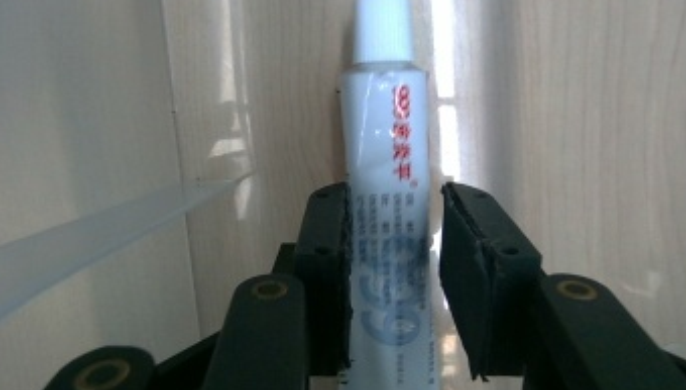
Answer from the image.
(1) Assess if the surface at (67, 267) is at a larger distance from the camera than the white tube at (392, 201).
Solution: yep
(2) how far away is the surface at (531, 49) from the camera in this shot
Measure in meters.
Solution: ~0.118 m
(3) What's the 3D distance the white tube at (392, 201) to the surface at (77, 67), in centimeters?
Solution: ~9.3 cm
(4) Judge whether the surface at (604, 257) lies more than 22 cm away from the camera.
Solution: nope
